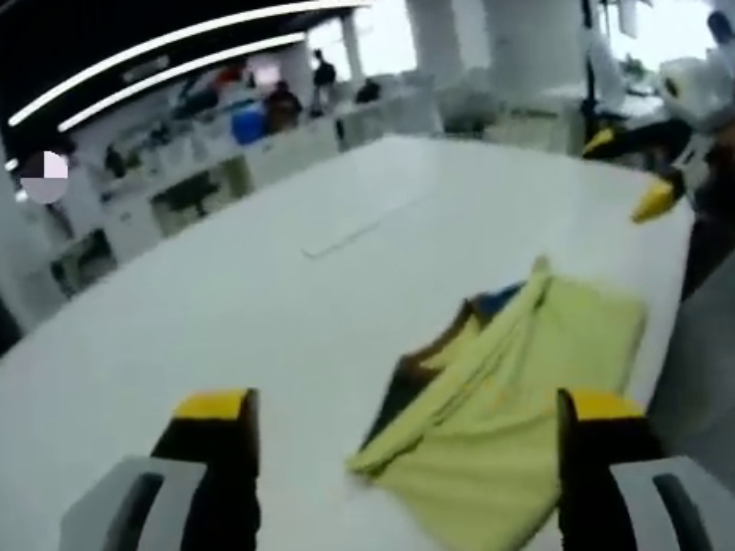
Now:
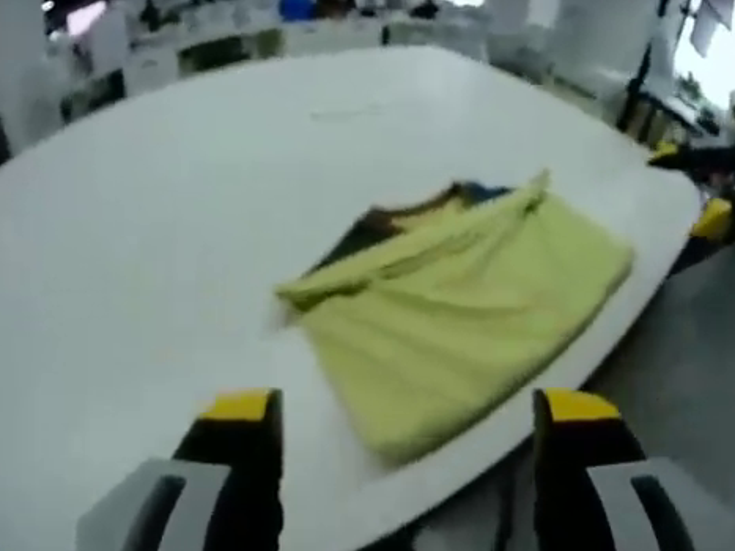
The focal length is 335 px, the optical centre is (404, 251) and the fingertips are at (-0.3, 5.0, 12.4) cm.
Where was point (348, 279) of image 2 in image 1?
[407, 437]
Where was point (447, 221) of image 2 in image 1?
[471, 346]
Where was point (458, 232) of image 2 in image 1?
[485, 355]
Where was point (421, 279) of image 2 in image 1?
[467, 414]
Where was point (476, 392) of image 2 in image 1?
[540, 495]
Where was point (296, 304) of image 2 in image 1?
[370, 473]
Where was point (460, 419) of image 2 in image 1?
[533, 521]
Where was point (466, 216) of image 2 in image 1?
[486, 335]
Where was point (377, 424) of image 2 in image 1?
[470, 547]
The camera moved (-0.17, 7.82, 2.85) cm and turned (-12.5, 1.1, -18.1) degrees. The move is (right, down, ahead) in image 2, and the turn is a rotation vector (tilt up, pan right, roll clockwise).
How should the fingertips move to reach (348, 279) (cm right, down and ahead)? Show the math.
Same point in image 1: (407, 437)
Lens distortion: too large to triangulate
Estimated depth ≈ 27.3 cm
Right of the camera = (x − centre x) × depth / focal length = (348 − 404) × 27.3 / 335 = -4.6 cm
Down from the camera = (y − centre y) × depth / focal length = (279 − 251) × 27.3 / 335 = 2.3 cm
From the fingertips = (right, down, depth) − fingertips = (-4.6, 2.3, 27.3) − (-0.3, 5.0, 12.4) = (-4.3, -2.7, 14.9) cm
Between the fingers? no
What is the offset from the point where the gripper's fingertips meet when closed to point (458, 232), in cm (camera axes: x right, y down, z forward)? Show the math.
Same point in image 1: (485, 355)
Lens distortion: too large to triangulate
Estimated depth ≈ 34.0 cm
Right of the camera = (x − centre x) × depth / focal length = (458 − 404) × 34.0 / 335 = 5.5 cm
Down from the camera = (y − centre y) × depth / focal length = (232 − 251) × 34.0 / 335 = -1.9 cm
From the fingertips = (right, down, depth) − fingertips = (5.5, -1.9, 34.0) − (-0.3, 5.0, 12.4) = (5.8, -6.9, 21.6) cm
Between the fingers? no
